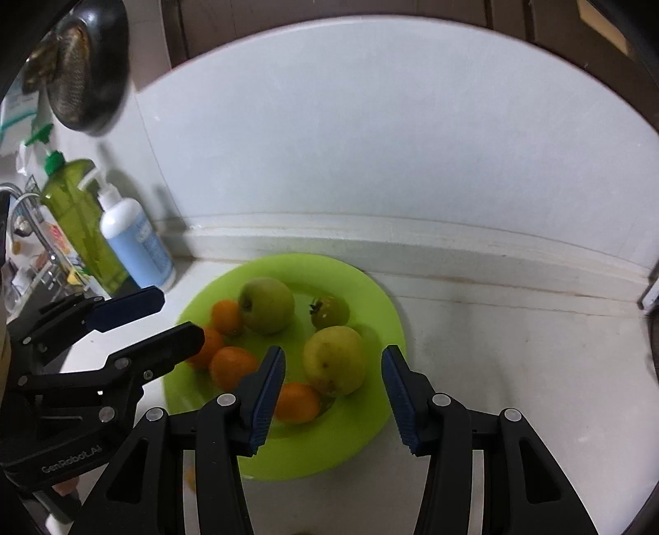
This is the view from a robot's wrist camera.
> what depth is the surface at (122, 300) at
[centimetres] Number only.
11.6
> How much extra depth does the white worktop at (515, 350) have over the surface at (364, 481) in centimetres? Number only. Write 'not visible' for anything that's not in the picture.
5.0
